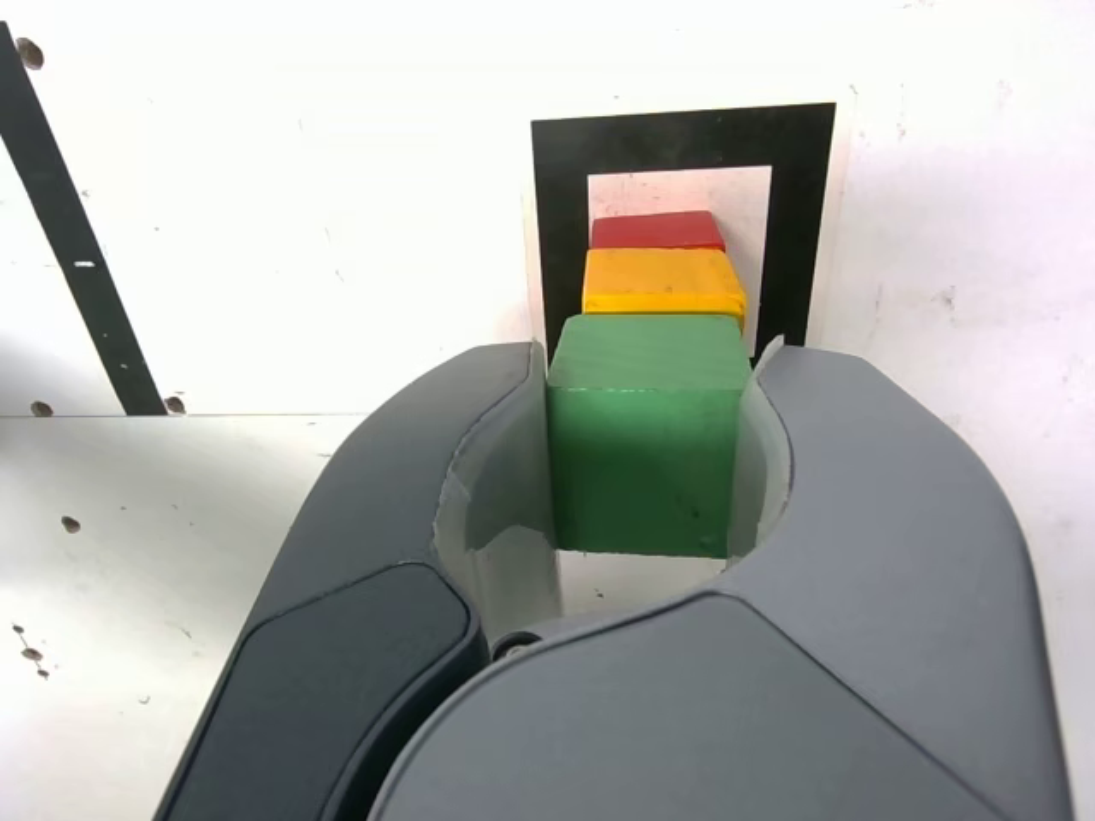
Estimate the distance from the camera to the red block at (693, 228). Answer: 8.4 inches
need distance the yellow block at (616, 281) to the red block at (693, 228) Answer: 2.3 inches
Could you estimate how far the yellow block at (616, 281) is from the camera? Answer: 6.6 inches
